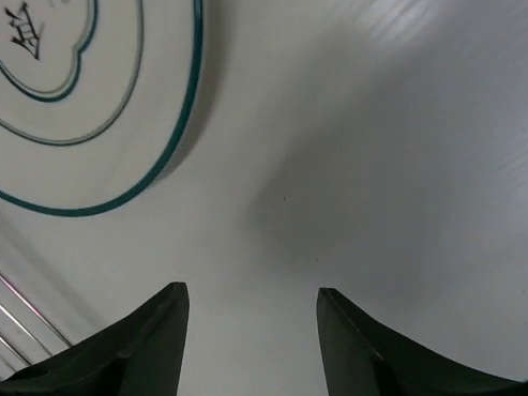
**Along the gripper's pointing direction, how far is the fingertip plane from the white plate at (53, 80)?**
Roughly 106 mm.

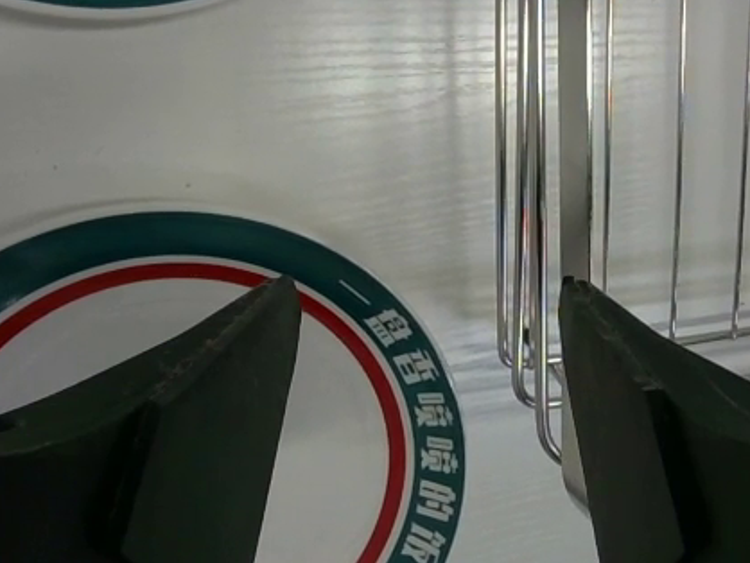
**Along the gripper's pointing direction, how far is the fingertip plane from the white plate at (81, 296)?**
Roughly 42 mm.

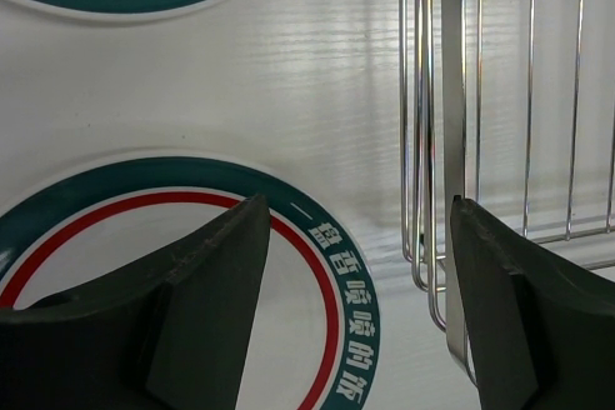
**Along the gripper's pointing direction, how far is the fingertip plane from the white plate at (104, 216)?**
Roughly 38 mm.

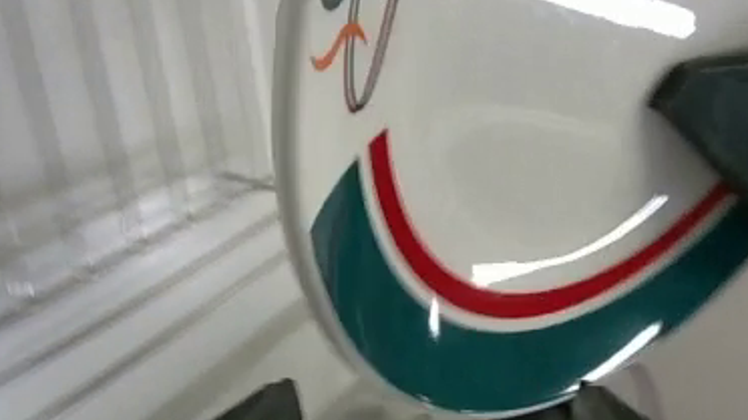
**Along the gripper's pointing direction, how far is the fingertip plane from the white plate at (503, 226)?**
Roughly 44 mm.

